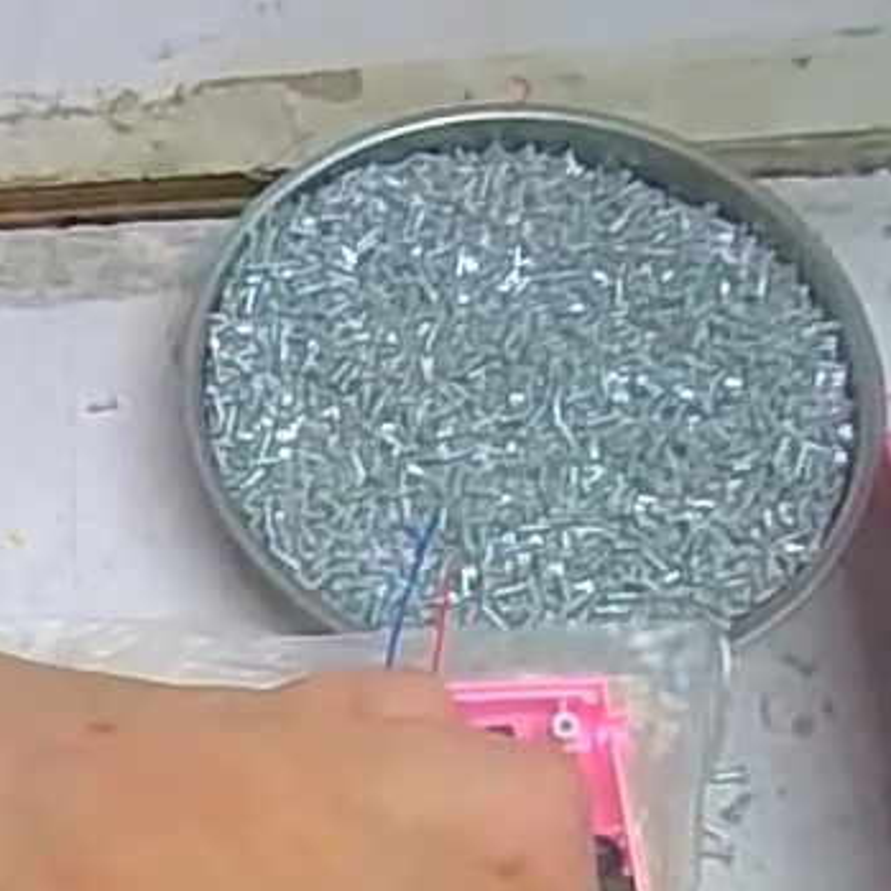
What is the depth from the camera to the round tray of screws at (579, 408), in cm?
31.9
